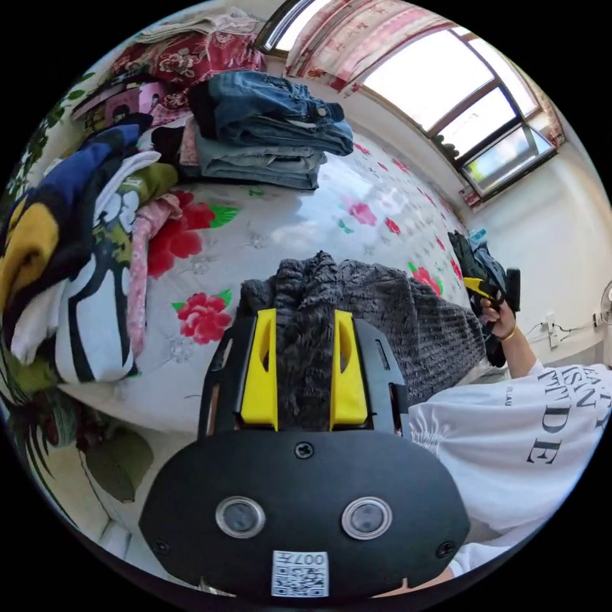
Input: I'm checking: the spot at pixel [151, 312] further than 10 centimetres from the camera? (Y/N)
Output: Y.
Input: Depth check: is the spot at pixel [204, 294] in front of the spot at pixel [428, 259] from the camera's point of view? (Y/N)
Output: Y.
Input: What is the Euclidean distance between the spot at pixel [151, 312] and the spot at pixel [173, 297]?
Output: About 4.2 centimetres.
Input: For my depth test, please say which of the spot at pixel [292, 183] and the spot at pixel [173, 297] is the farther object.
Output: The spot at pixel [292, 183].
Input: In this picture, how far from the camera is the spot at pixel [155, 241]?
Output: About 23.2 centimetres.
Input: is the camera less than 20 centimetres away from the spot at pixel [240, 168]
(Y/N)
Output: N.
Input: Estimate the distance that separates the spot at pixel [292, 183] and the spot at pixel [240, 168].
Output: About 14.2 centimetres.
